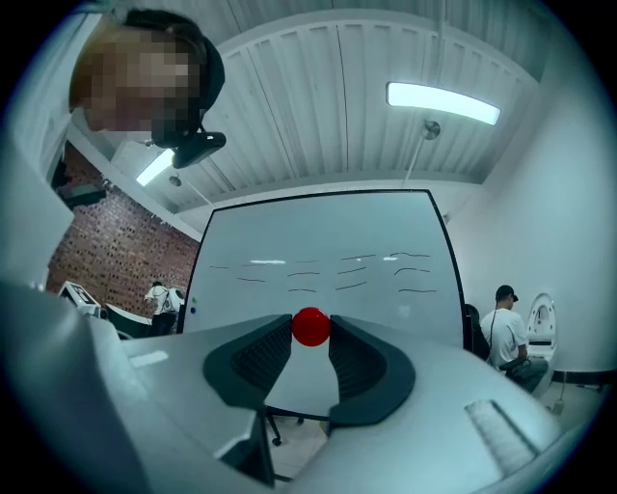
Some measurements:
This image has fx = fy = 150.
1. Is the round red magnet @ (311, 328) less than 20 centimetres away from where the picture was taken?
yes
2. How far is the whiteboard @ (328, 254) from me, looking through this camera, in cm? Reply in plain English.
That's 56.1 centimetres.
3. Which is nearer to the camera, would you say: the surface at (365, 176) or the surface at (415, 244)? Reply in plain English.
The surface at (415, 244) sits closer.
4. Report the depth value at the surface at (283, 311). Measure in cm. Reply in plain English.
Somewhere near 49.9 centimetres.
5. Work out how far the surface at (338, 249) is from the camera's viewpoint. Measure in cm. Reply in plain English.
Roughly 55.9 centimetres.
